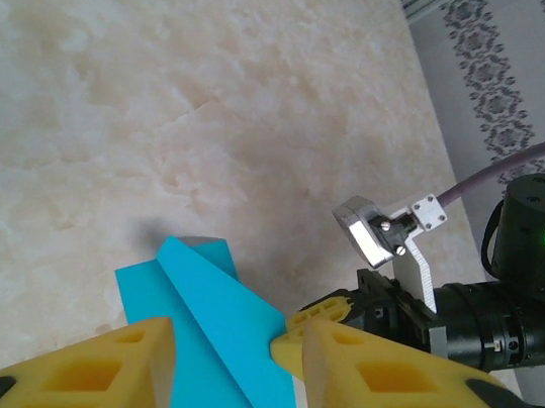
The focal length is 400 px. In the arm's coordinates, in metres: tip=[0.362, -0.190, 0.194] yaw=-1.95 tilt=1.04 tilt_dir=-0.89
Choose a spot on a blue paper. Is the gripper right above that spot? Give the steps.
Blue paper: at (230, 387)
Spot straight below the gripper: (35, 346)
Offset right in the picture ~ 0.132 m
Offset up in the picture ~ -0.024 m
Picture right, in the arm's axes = (cos(yaw), sin(yaw)) = (cos(-1.95), sin(-1.95)) = (-0.370, -0.929)
Picture up, in the arm's axes = (-sin(yaw), cos(yaw)) = (0.929, -0.370)
Move = offset right * picture right + offset up * picture up = 0.132 * (-0.370, -0.929) + (-0.024) * (0.929, -0.370) = (-0.071, -0.114) m
New position = tip + move = (0.362, -0.190) + (-0.071, -0.114) = (0.291, -0.304) m
Distance to move = sqrt((-0.071)**2 + (-0.114)**2) = 0.134 m
Lined up (within 0.02 m)? 0.134 >= 0.02, so no
